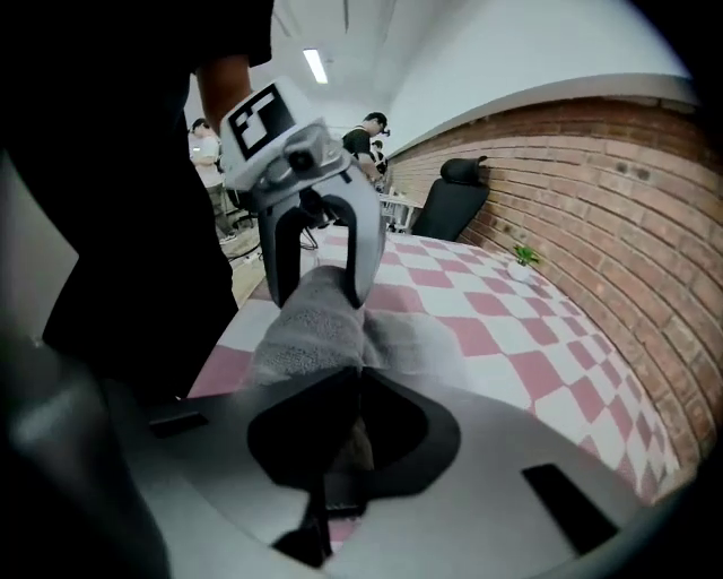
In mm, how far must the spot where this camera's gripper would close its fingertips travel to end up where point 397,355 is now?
60

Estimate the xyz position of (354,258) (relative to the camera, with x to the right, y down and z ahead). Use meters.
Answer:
(-0.006, -0.021, 0.127)

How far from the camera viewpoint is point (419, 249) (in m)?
0.430

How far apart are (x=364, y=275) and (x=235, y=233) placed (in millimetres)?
3169

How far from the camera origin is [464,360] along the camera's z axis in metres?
0.159

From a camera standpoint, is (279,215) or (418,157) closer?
(279,215)

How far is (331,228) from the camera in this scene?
1.573 feet

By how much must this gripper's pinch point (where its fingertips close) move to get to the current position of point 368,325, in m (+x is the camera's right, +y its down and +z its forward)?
(0.014, -0.012, 0.073)

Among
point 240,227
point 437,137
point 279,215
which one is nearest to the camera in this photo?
point 279,215

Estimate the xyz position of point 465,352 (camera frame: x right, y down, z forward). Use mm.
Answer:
(117, 75, 169)

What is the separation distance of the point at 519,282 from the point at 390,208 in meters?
1.502

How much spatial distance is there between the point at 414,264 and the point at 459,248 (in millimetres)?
264

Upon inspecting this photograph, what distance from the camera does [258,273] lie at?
1.546 m

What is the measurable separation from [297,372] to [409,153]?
9.210 feet

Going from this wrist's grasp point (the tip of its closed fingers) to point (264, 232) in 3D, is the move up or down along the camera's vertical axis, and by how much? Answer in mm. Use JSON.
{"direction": "up", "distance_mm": 101}

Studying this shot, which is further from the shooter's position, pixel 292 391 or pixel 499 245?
pixel 499 245

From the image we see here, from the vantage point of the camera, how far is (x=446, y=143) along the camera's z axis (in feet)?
3.533

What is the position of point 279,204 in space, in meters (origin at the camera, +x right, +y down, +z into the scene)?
(-0.072, -0.072, 0.132)

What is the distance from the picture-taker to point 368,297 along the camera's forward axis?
23.4 centimetres

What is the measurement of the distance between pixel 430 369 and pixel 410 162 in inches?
101.95

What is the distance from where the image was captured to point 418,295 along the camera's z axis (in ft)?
0.828

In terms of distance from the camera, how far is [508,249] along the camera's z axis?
60.6 cm

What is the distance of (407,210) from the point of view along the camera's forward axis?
5.292 ft

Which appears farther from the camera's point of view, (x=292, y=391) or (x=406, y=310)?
(x=406, y=310)

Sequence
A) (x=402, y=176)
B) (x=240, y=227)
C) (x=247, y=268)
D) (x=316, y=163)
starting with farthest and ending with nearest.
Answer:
1. (x=240, y=227)
2. (x=402, y=176)
3. (x=247, y=268)
4. (x=316, y=163)

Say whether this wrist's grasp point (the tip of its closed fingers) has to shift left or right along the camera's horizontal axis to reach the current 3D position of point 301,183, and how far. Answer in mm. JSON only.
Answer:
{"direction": "left", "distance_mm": 44}

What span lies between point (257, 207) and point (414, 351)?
200mm
